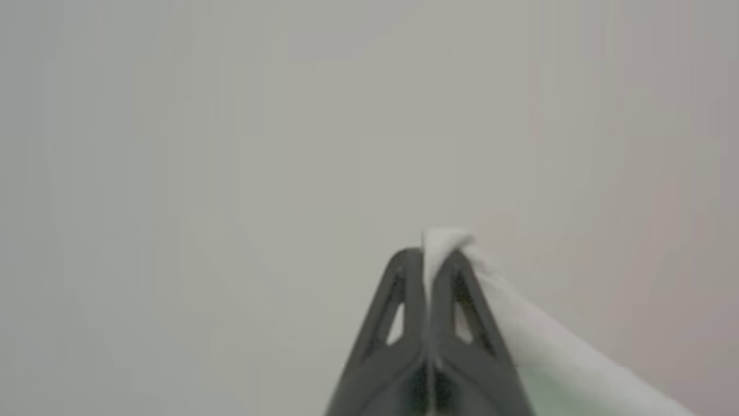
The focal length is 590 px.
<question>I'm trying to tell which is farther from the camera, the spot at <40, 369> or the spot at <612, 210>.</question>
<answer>spot at <612, 210></answer>
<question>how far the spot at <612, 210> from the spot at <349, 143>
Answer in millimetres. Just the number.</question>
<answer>175</answer>
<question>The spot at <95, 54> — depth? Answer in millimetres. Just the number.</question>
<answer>316</answer>
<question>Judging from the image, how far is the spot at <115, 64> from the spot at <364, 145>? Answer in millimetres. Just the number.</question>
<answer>138</answer>
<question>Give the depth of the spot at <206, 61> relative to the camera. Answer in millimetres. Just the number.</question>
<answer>323</answer>
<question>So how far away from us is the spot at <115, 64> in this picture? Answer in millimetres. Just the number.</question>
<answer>318</answer>
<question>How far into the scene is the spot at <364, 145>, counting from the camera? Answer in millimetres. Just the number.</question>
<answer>340</answer>
